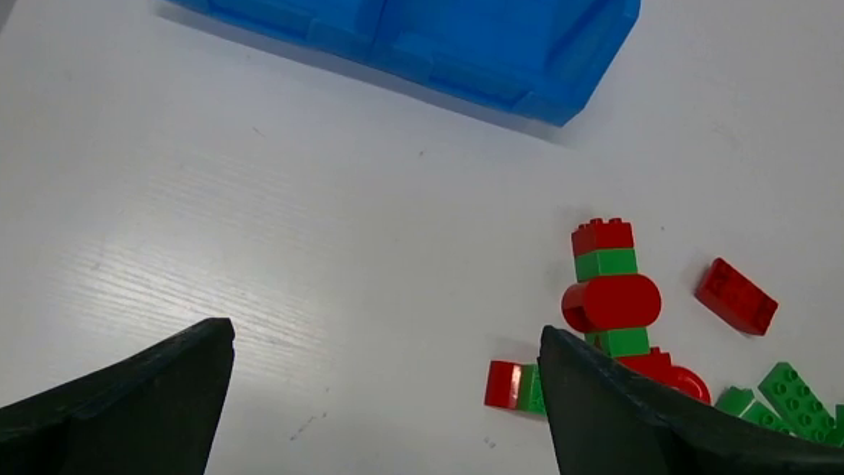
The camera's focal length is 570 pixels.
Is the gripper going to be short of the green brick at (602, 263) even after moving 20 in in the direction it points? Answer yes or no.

No.

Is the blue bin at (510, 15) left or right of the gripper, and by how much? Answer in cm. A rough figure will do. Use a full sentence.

To line the gripper up with the blue bin at (510, 15), it needs to move 9 cm to the right.

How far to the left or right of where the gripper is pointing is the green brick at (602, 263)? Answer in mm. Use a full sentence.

Lining my fingers up with the green brick at (602, 263) takes a sideways move of 144 mm to the right.

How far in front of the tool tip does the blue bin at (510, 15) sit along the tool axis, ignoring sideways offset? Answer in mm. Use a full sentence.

Along where the gripper points, the separation between its tips and the blue bin at (510, 15) is 365 mm.

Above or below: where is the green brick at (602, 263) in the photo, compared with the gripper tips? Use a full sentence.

In the photo, the green brick at (602, 263) is above the gripper tips.

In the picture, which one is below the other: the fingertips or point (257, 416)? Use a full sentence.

In the picture, point (257, 416) is below the fingertips.

